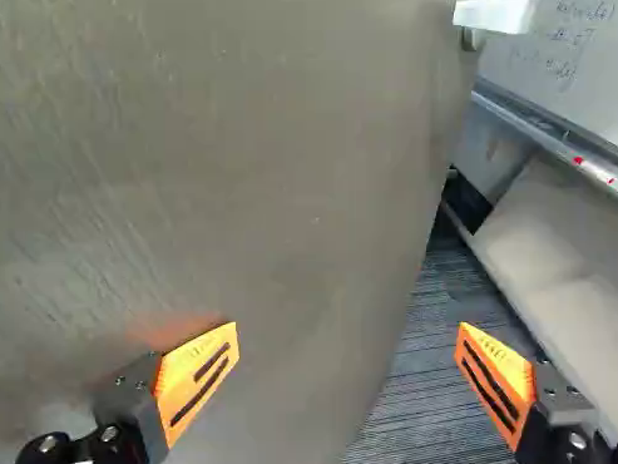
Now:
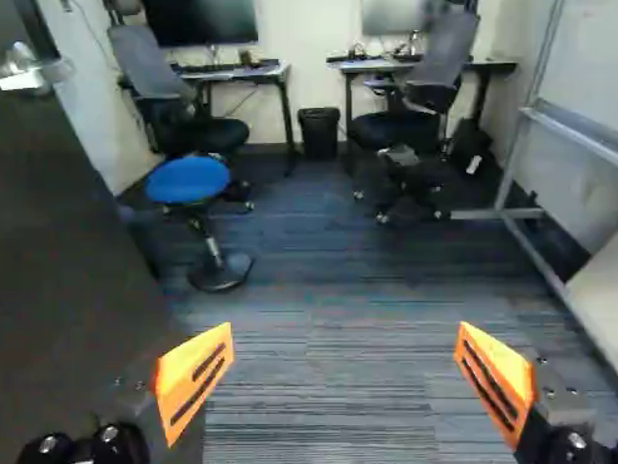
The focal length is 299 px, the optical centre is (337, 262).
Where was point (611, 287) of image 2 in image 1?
[508, 233]
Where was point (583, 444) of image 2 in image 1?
on the gripper
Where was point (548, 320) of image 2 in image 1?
[459, 267]
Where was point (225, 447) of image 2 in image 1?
hidden
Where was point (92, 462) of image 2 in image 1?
on the gripper
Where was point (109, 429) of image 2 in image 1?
on the gripper
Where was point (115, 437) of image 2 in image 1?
on the gripper
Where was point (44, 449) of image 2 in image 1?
on the gripper
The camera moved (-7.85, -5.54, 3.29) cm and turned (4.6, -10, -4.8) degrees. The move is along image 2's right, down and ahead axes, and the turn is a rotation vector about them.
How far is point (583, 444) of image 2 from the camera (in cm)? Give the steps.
Same point in image 1: it moves with the camera, so can't triangulate
Depth ~ 10.2 cm
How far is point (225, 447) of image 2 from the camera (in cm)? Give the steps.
Same point in image 1: hidden, so can't triangulate
Depth ~ 94.4 cm
